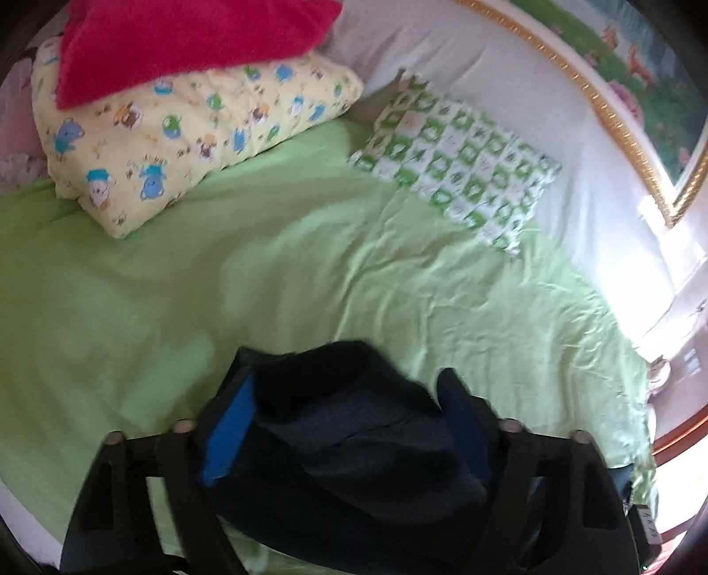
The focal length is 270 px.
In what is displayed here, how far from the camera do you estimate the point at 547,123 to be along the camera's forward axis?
33.7 centimetres

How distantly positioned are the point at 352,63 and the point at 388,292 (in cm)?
46.8

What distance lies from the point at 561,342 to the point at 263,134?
1.966 ft

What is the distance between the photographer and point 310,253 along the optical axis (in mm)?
272

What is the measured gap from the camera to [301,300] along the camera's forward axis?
23.6 centimetres

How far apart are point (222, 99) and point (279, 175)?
0.433 ft

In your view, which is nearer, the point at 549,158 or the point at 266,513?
the point at 266,513

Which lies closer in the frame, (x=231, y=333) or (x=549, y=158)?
(x=231, y=333)

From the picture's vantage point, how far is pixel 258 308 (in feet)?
0.705

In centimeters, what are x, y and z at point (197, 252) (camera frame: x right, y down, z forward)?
(-13.8, -4.1, 22.0)

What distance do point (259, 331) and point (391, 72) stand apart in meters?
0.510

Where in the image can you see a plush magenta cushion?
[186, 40]

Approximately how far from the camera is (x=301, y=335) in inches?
8.50

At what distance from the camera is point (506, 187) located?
0.394 m

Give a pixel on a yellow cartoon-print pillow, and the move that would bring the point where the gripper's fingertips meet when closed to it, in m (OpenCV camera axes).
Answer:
(176,137), offset (-0.167, -0.190, 0.063)

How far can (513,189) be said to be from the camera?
395mm

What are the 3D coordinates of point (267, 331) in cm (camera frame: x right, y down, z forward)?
(-6.4, 2.6, 20.6)

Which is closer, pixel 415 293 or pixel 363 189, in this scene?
pixel 415 293

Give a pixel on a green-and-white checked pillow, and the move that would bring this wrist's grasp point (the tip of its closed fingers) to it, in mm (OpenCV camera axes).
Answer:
[460, 163], offset (186, -259, 262)

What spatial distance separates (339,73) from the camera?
0.376 metres
